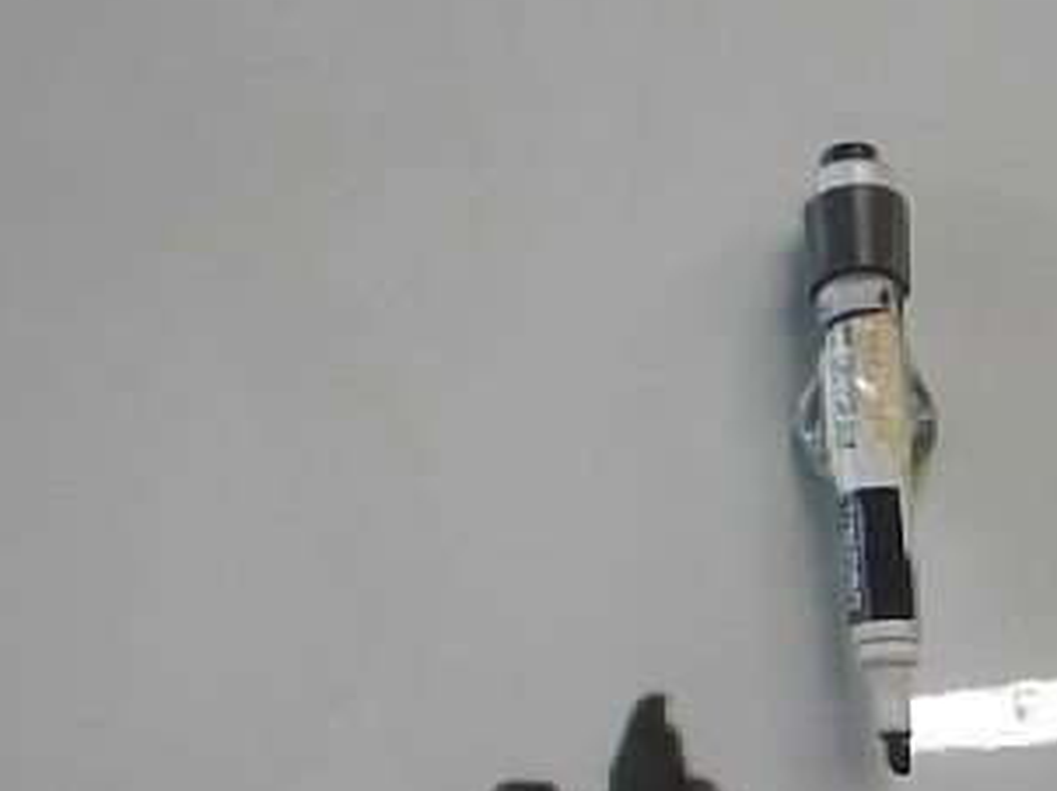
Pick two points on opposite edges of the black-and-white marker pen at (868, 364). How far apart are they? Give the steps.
Real size ≈ 12.0 cm
Opposite edges: (868, 145), (868, 701)
Size in the image = 701 - 145 = 556 px
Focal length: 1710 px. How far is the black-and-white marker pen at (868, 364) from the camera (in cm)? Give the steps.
Distance = focal length · real size / size in the image = 1710 · 12.0 / 556 = 36.9 cm
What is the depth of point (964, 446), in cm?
38.0
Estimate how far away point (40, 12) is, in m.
0.425
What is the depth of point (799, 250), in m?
0.394
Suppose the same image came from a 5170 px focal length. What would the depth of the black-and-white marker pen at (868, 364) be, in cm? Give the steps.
Distance = focal length · real size / size in the image = 5170 · 12.0 / 556 = 111.6 cm
